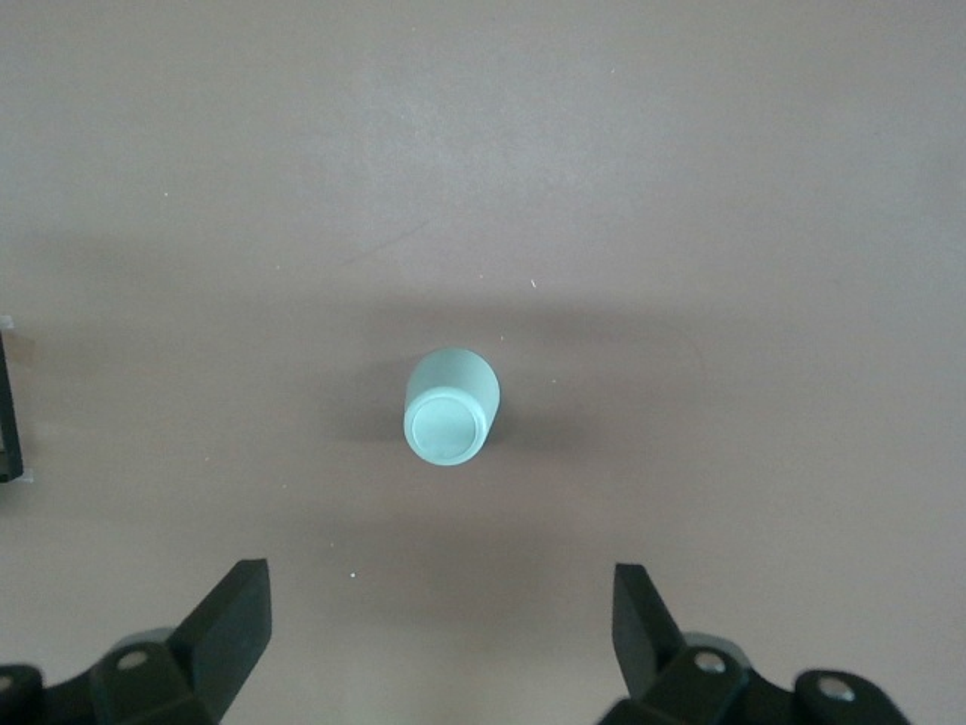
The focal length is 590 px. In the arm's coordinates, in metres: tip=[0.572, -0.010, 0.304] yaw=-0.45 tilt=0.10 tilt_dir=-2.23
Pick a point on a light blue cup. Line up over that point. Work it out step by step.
Light blue cup: pixel (455, 385)
Spot straight below the gripper: (475, 367)
Gap right in the image ≈ -0.013 m
Gap up in the image ≈ -0.003 m
Image right, in the arm's axes = (cos(yaw), sin(yaw)) = (cos(-0.45), sin(-0.45)) = (0.900, -0.435)
Image up, in the arm's axes = (-sin(yaw), cos(yaw)) = (0.435, 0.900)
Move = gap right · image right + gap up · image up = -0.013 · (0.900, -0.435) + (-0.003) · (0.435, 0.900) = (-0.013, 0.003) m
New position = tip + move = (0.572, -0.010) + (-0.013, 0.003) = (0.559, -0.007) m
Length of the move = √((-0.013)² + 0.003²) = 0.013 m
Already lined up (within 0.02 m)? 0.013 < 0.02, so yes
